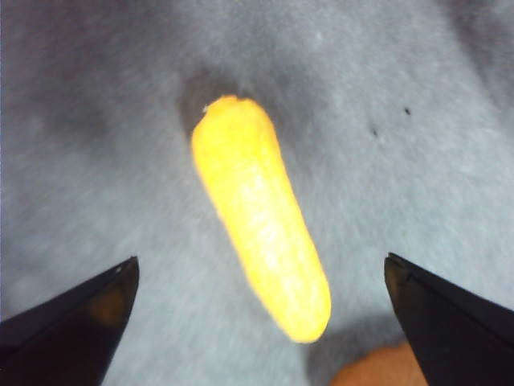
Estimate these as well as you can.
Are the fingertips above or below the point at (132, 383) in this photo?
In the photo, the fingertips are above the point at (132, 383).
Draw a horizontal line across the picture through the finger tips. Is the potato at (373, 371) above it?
Nope.
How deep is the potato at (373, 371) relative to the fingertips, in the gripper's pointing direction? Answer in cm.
Close to 5.9 cm.
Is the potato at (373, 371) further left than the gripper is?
Nope
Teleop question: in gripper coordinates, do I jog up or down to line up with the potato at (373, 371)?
It's down.
